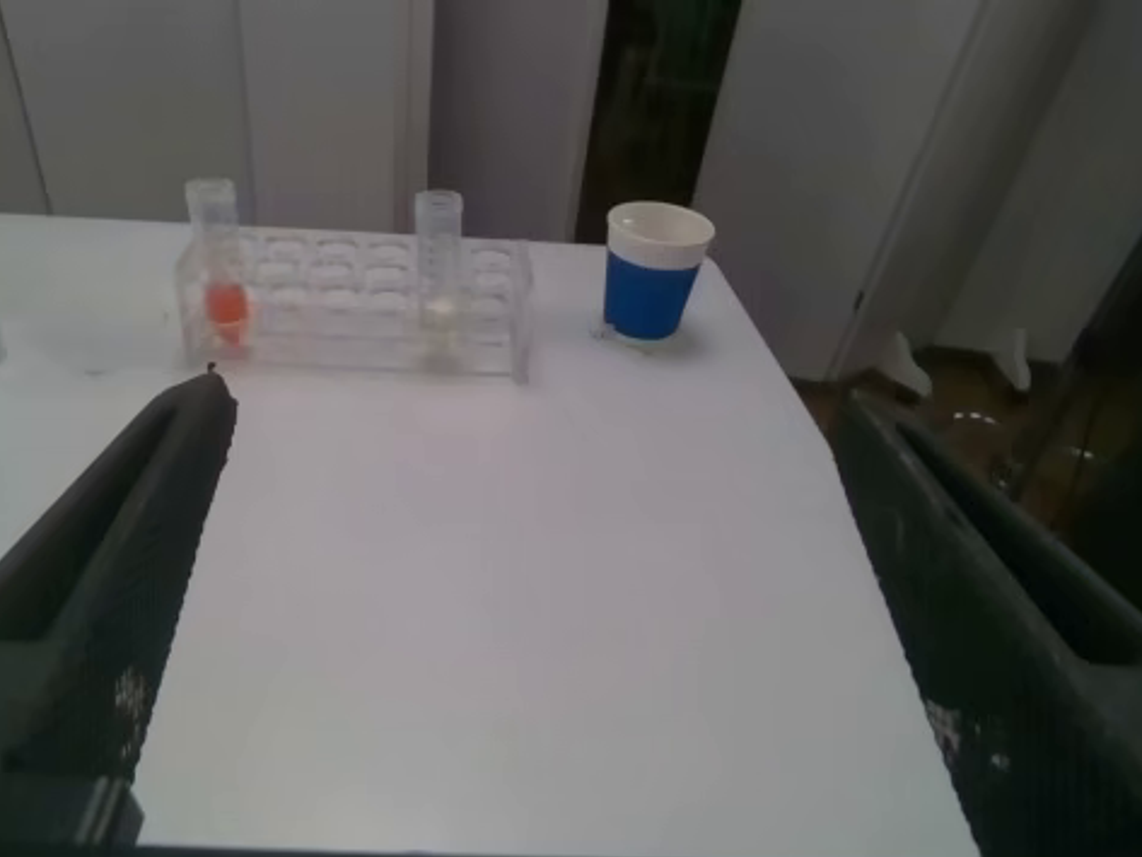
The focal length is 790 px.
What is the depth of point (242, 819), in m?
0.30
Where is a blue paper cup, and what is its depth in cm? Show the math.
Location: (660, 232)
Edge pixels: (654, 340), (662, 202)
Size in the image = sqrt((662 - 654)^2 + (340 - 202)^2) = 138 px
True size ≈ 10.5 cm
Distance = focal length * true size / size in the image = 790 * 10.5 / 138 = 60.1 cm
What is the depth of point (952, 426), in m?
1.68
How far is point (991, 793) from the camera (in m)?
0.08
